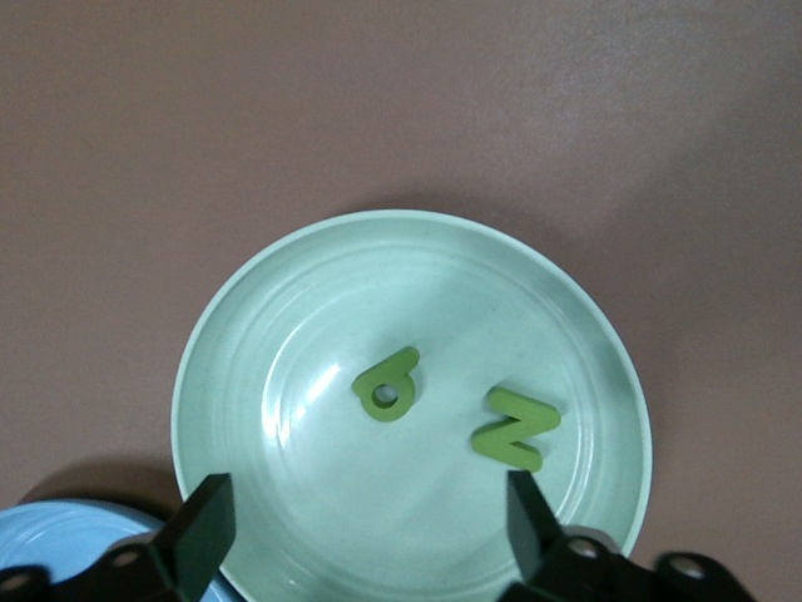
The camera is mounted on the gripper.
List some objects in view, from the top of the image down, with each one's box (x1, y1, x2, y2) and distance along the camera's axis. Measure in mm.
1. light green plate: [172, 211, 652, 602], 228 mm
2. green letter: [352, 346, 420, 421], 215 mm
3. green letter: [471, 386, 561, 472], 207 mm
4. blue plate: [0, 500, 241, 602], 249 mm

